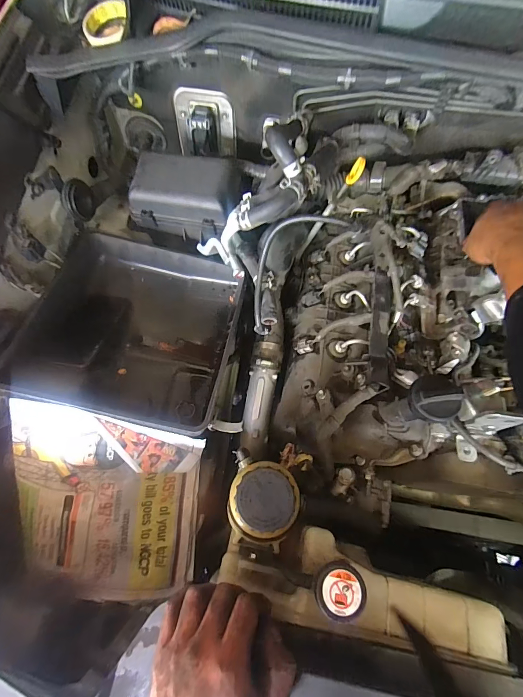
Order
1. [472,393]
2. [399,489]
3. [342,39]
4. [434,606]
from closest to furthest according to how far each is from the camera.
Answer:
[434,606] < [472,393] < [342,39] < [399,489]

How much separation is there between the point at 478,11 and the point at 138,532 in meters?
0.843

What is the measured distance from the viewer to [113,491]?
52.3cm

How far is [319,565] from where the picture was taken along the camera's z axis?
1.205ft

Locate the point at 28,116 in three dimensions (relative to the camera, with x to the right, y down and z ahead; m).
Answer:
(-0.360, -0.360, 0.534)

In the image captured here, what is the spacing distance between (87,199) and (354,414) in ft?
1.930

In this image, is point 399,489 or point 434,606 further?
point 399,489

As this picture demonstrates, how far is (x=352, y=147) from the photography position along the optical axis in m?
0.606

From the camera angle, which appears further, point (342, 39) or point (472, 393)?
point (342, 39)

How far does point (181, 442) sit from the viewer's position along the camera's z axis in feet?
1.801

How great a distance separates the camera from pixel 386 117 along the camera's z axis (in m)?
0.634

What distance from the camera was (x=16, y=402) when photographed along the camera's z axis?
0.470 metres

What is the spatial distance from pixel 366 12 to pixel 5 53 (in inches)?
19.95

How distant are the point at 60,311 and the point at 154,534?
1.332 ft

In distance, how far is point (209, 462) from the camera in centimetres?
65.8

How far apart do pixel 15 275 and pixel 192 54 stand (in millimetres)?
462

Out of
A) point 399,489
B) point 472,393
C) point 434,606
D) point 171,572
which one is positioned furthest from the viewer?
point 399,489

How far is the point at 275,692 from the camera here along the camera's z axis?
0.945 ft

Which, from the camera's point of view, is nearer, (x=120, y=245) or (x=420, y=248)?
(x=420, y=248)

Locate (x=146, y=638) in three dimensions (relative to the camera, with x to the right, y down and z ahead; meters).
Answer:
(-0.117, 0.295, 0.351)

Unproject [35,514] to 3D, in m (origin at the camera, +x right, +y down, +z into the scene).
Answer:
(-0.333, 0.245, 0.510)

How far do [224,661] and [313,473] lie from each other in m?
0.291

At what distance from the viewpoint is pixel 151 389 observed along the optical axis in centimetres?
58.7
